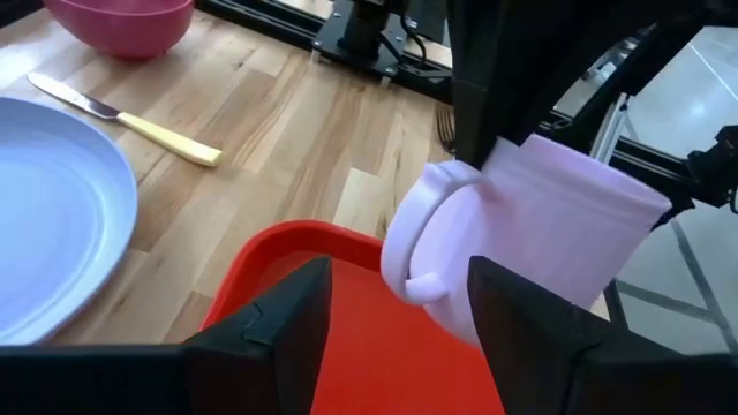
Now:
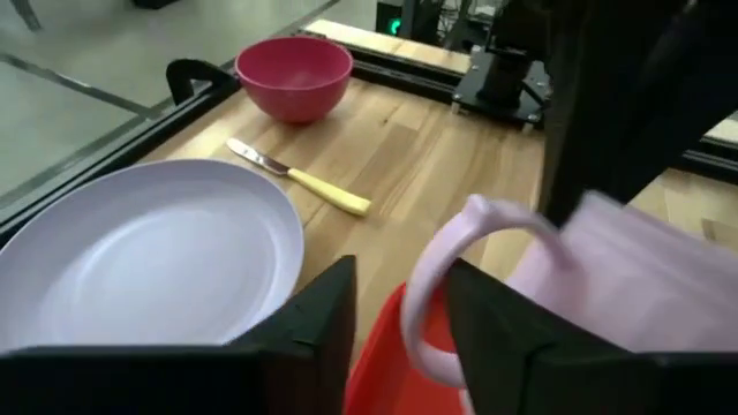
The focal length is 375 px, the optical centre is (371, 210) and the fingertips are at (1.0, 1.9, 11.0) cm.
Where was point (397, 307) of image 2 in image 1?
[257, 250]
